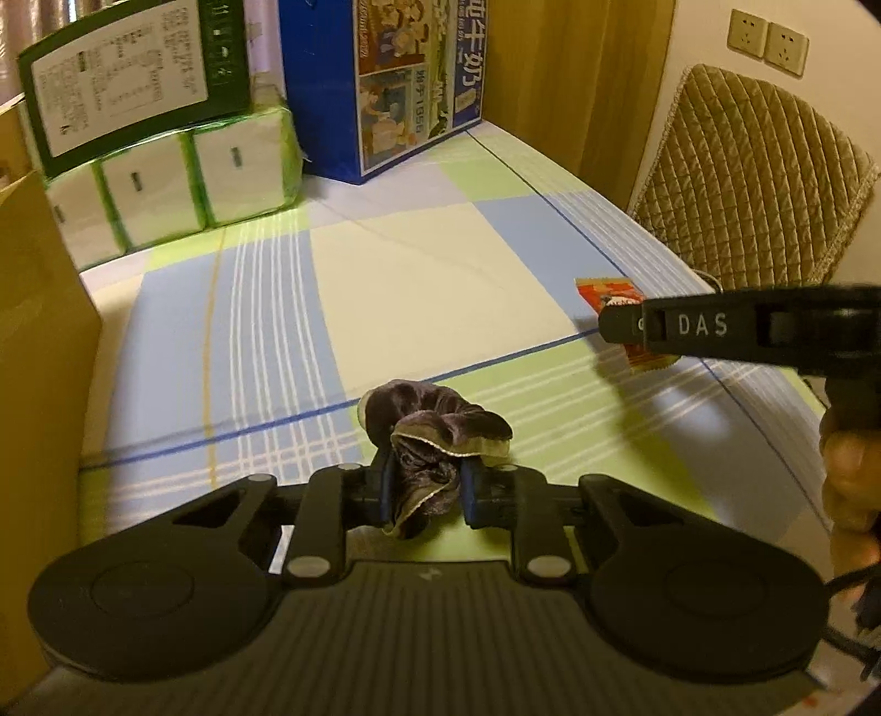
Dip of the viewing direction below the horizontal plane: 49°
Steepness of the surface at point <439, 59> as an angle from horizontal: 89°
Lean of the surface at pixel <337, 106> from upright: 0°
